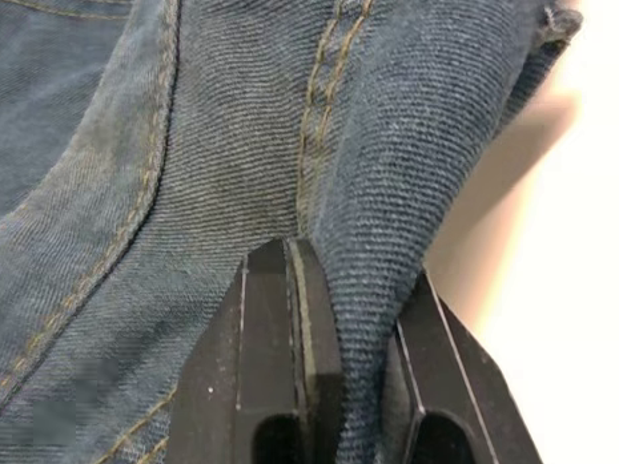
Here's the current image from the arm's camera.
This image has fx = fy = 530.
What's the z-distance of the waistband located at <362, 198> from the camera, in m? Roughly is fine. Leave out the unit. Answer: 0.07
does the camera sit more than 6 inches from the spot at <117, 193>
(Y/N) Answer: N
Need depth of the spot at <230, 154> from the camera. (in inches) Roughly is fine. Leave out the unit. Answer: 4
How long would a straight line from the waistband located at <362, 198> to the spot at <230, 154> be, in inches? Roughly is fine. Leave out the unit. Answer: 2
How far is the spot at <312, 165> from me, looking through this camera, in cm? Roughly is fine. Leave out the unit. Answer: 10
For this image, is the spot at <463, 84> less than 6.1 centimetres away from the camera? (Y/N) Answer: N
